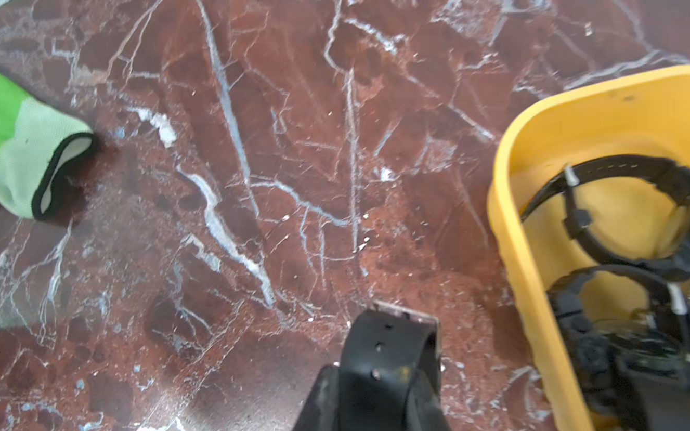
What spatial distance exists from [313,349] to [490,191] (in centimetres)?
15.1

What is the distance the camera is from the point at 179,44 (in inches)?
12.13

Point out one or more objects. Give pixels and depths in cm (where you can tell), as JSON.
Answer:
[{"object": "marble tabletop", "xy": [259, 136], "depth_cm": 27.8}, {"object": "watch", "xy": [387, 345], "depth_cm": 9.4}, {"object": "yellow storage box", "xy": [516, 212]}]

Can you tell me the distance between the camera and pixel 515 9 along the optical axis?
0.903 feet

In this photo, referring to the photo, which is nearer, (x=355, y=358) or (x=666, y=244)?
(x=355, y=358)

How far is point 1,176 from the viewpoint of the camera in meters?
0.281

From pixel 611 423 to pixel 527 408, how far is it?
0.049 meters

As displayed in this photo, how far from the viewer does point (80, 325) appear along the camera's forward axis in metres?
0.263

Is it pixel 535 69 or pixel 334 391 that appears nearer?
pixel 334 391

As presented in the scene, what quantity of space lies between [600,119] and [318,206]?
0.196 metres

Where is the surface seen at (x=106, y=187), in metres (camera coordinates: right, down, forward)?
(-0.183, -0.022, 0.285)

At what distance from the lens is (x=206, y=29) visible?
0.309m

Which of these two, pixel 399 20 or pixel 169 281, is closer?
pixel 169 281

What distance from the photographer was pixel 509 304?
0.228 metres

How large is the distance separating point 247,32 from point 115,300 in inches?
8.70

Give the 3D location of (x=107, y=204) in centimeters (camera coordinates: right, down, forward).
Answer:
(-17.9, -1.0, 28.1)

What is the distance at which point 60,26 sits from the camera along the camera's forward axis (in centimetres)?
32.9

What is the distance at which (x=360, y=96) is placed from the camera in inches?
10.84
